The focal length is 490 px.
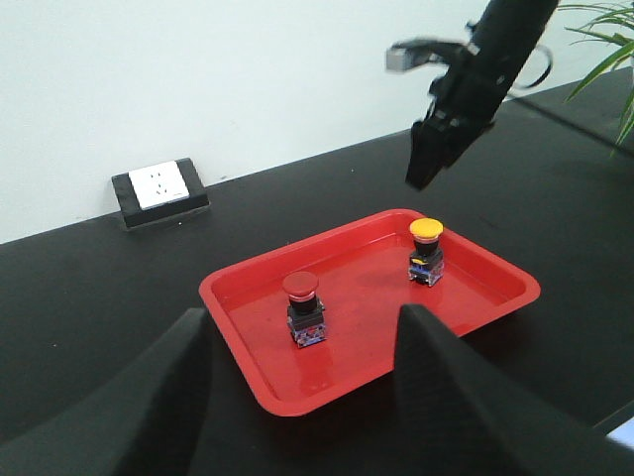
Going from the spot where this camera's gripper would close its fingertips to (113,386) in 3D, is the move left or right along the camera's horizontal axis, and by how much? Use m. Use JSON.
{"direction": "left", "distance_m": 0.032}

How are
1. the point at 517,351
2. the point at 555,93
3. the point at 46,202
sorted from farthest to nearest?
the point at 555,93 > the point at 46,202 > the point at 517,351

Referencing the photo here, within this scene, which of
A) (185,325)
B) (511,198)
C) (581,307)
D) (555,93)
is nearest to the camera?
(185,325)

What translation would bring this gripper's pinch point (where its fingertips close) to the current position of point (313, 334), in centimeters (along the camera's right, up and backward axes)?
(0.7, -9.8, -40.8)

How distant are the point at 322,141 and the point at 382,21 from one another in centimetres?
27.1

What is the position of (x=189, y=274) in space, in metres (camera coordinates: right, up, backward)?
(-0.168, -0.083, -0.700)

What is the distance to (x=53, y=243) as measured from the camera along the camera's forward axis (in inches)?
32.86

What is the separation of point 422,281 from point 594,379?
20.4cm

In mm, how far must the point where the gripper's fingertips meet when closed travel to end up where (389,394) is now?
380

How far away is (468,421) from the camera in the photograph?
0.255 feet

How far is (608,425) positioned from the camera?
417mm

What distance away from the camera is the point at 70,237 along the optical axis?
846 mm

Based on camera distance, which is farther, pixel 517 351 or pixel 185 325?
pixel 517 351

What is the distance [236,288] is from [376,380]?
0.758 feet

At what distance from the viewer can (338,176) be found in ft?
3.115

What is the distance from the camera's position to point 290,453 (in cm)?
42.3

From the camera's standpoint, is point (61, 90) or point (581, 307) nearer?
point (581, 307)

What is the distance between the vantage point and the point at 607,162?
86.2cm

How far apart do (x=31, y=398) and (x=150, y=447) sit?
0.543m

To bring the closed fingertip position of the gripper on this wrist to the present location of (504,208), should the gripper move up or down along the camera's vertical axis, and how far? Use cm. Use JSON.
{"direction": "up", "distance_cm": 4.1}

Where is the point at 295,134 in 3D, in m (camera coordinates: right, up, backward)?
(-0.024, 0.171, -1.024)

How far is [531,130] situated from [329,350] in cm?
75.7

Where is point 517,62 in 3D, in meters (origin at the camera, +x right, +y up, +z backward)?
(0.191, 0.139, -0.450)

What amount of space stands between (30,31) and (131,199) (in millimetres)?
299

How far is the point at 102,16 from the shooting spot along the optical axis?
31.12 inches

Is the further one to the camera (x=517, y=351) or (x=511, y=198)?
(x=511, y=198)

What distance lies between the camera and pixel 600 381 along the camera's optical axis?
455 mm
